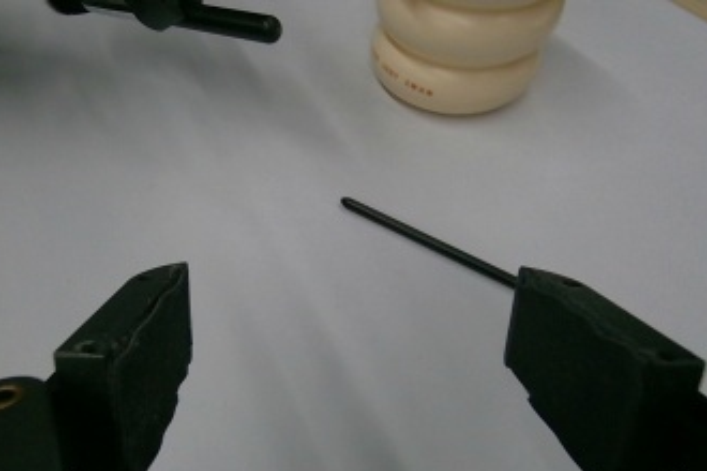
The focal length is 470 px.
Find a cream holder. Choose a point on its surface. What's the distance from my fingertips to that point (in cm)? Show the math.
Where the fingertips would meet: at (340, 284), depth ≈ 11.2 cm
Cream holder: at (457, 48), depth ≈ 24.0 cm
Forward = object depth − fingertip depth = 24.0 − 11.2 = 12.8 cm
Right of the fingertips ≈ 7.1 cm
Down from the fingertips ≈ -11.5 cm
Straight-line distance = √(forward² + right² + down²) = √(12.8² + 7.1² + (-11.5)²) = 18.6 cm
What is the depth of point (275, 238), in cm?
24.0
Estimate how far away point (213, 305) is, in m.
0.220
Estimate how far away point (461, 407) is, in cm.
19.1
